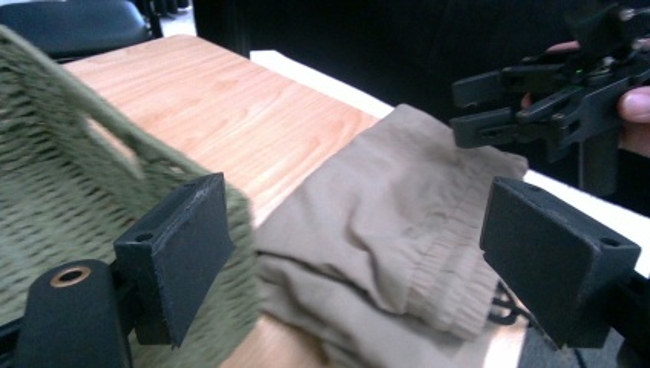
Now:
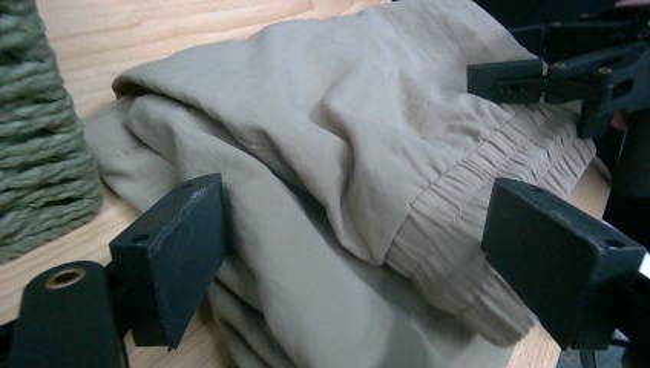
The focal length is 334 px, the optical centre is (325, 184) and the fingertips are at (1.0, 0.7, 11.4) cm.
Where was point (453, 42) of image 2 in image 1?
[417, 144]
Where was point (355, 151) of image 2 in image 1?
[374, 258]
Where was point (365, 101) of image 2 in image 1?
[373, 219]
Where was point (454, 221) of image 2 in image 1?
[433, 284]
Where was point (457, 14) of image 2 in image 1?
[415, 125]
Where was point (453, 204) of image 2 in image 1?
[431, 274]
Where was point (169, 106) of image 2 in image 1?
[278, 260]
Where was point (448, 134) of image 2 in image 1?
[426, 218]
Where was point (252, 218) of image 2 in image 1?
[339, 310]
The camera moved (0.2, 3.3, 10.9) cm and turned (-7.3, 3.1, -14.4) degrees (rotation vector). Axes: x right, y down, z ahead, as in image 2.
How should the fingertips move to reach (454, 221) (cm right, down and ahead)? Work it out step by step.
In image 1: (433, 284)
Lens distortion: small
Corrected for the turn = (433, 284) rotated by (7.3, -3.1, 14.4) degrees = (389, 259)
Disparity in x = 389 - 454 = -65 px
Pixels from centre = 389 - 325 = 64 px
Depth = (focal length · move right - pixels from centre · move ahead) / disparity = (334 · 0.2 - 64 · 10.9) / (-65) = (66.8 - 697.6) / (-65) = -630.8 / (-65) = 9.7 cm
Right of the camera = (x - centre x) · depth / focal length = (454 - 325) · 9.7 / 334 = 3.7 cm
Down from the camera = (y - centre y) · depth / focal length = (221 - 184) · 9.7 / 334 = 1.1 cm
From the fingertips = (right, down, depth) - fingertips = (3.7, 1.1, 9.7) - (1.0, 0.7, 11.4) = (2.7, 0.4, -1.7) cm
Between the fingers? maybe
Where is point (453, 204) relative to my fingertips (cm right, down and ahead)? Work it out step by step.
In image 1: (431, 274)
Lens distortion: small
Corrected for the turn = (431, 274) rotated by (7.3, -3.1, 14.4) degrees = (390, 249)
Disparity in x = 390 - 453 = -63 px
Pixels from centre = 390 - 325 = 65 px
Depth = (focal length · move right - pixels from centre · move ahead) / disparity = (334 · 0.2 - 65 · 10.9) / (-63) = (66.8 - 708.5) / (-63) = -641.7 / (-63) = 10.2 cm
Right of the camera = (x - centre x) · depth / focal length = (453 - 325) · 10.2 / 334 = 3.9 cm
Down from the camera = (y - centre y) · depth / focal length = (204 - 184) · 10.2 / 334 = 0.6 cm
From the fingertips = (right, down, depth) - fingertips = (3.9, 0.6, 10.2) - (1.0, 0.7, 11.4) = (2.9, -0.1, -1.2) cm
Between the fingers? maybe
